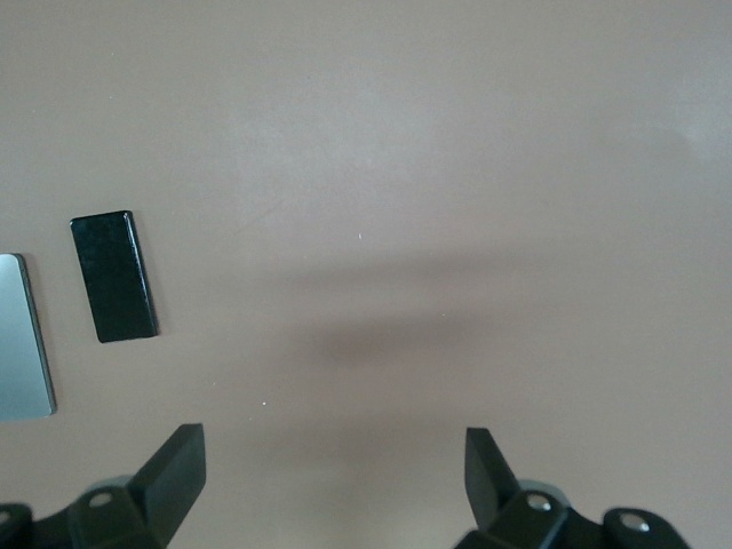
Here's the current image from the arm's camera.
If I drew a straight line from pixel 710,355 to pixel 691,137, how long would it be?
A) 569 mm B) 139 mm C) 281 mm D) 1152 mm
C
Tell me how far into the scene pixel 536,448 sits, measured from the camera.
A) 325 mm B) 1965 mm C) 1079 mm D) 592 mm
D
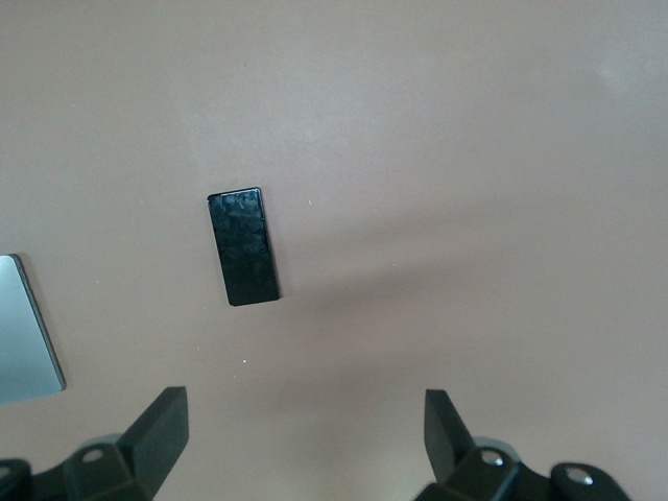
If I drew a straight line from pixel 245,462 to pixel 156,126, how long would it be?
A) 509 mm B) 103 mm C) 176 mm D) 299 mm
A
Tell me how far into the scene pixel 396,147 sits, measured from the camera.
A) 535 mm B) 794 mm
A
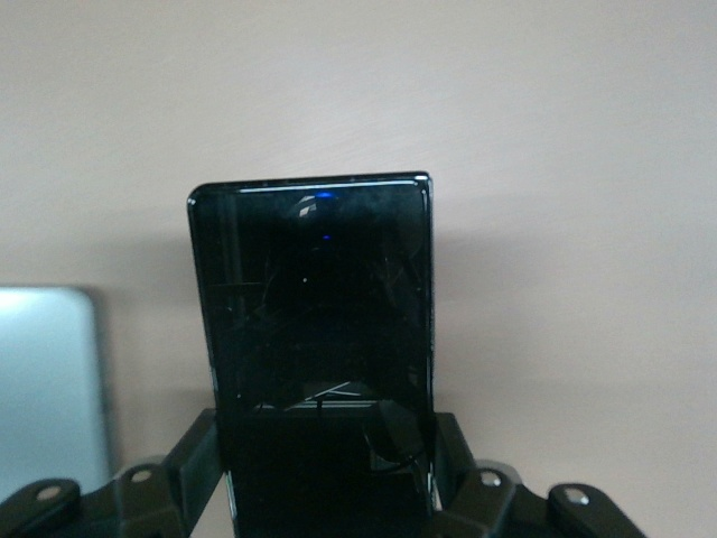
If I drew a straight line from pixel 283,37 to pixel 366,346, how long would it be?
A) 125 mm B) 197 mm C) 79 mm
A
Tell me how far into the scene pixel 134,432 sits, measured from the camera.
A) 77 mm B) 299 mm C) 121 mm D) 190 mm
D
